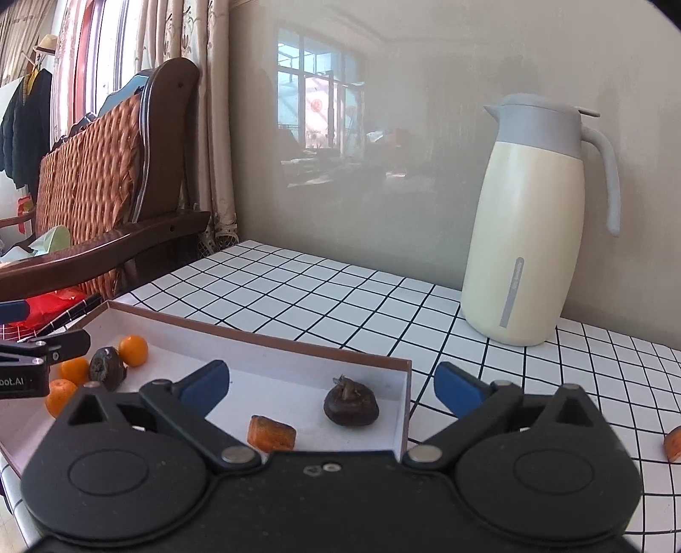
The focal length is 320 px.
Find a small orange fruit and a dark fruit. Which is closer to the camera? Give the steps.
Small orange fruit: at (133, 350), depth ≈ 26.7 cm
Dark fruit: at (351, 404), depth ≈ 22.4 cm
Depths: 22.4 < 26.7
Closer: dark fruit
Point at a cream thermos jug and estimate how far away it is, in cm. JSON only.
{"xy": [526, 238], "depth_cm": 27.1}
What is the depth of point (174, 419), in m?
0.07
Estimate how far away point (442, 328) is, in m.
0.36
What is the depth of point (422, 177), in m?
0.44
